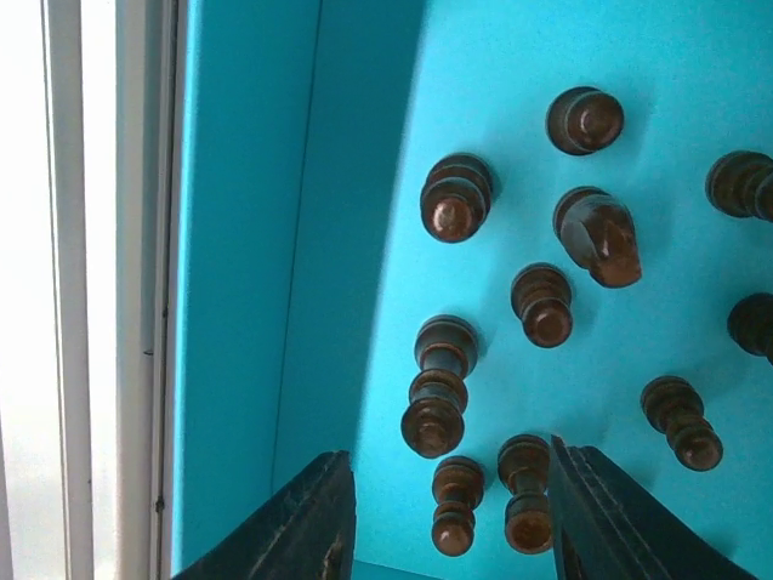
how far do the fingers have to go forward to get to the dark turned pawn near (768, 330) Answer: About 3.9 cm.
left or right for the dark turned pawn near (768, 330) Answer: Right, judging by the image.
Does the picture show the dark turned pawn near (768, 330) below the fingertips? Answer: No.
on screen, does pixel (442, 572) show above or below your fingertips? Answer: Pixel (442, 572) appears below the fingertips in the photo.
